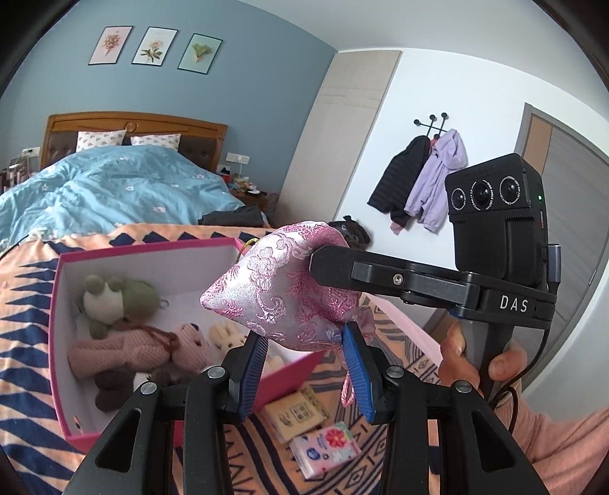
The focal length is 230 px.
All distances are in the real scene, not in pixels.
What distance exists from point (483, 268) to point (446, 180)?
7.7 cm

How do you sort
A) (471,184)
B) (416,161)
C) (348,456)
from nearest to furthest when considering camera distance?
(471,184) < (348,456) < (416,161)

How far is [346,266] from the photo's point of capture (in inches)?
3.89

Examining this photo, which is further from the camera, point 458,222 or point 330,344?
point 458,222

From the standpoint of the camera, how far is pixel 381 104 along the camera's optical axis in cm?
156.5

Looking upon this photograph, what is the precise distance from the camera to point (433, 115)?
4.144 feet

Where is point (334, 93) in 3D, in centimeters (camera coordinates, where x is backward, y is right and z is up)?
(-188.9, 29.0, 178.6)

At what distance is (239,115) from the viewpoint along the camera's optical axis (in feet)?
5.87

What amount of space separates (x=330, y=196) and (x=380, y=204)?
55.8 centimetres

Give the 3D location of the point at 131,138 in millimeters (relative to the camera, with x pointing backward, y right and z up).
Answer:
(-1252, -1375, 1024)

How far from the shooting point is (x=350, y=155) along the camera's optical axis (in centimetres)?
186.7

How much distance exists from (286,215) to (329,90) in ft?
4.87

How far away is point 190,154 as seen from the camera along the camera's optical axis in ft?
5.50

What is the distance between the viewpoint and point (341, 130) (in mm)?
1892

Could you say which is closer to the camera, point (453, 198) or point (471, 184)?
point (471, 184)

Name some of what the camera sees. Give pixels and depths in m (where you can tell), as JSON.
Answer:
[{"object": "pouch", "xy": [282, 293], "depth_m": 0.098}, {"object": "box", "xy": [57, 343]}, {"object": "small cream rabbit", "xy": [225, 335], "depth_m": 0.306}, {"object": "pink tissue pack", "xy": [324, 449], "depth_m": 0.210}, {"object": "green frog toy", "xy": [118, 297], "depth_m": 0.236}, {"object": "tan card packet", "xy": [297, 411], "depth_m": 0.248}]

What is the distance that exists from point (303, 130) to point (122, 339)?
8.534 ft

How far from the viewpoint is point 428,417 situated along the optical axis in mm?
60
